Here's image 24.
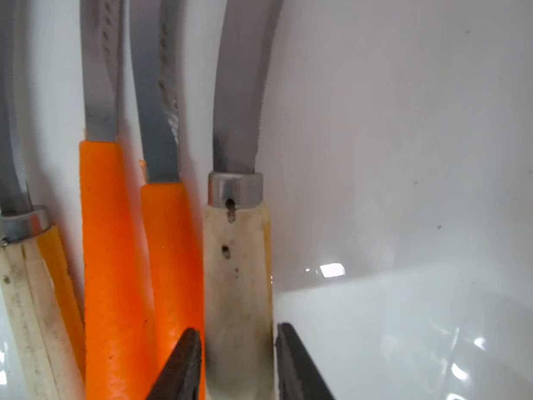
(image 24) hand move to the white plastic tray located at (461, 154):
68 millimetres to the right; 55 millimetres up; 21 millimetres forward
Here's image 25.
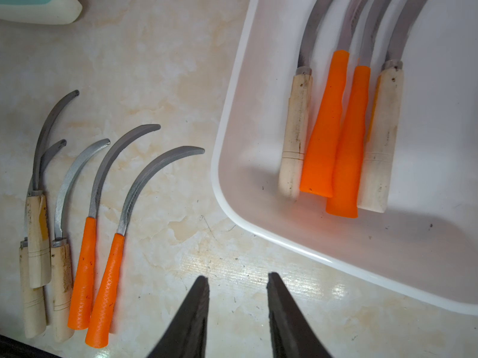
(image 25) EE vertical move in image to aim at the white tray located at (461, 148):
up
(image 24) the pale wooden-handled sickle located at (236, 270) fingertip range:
33 millimetres
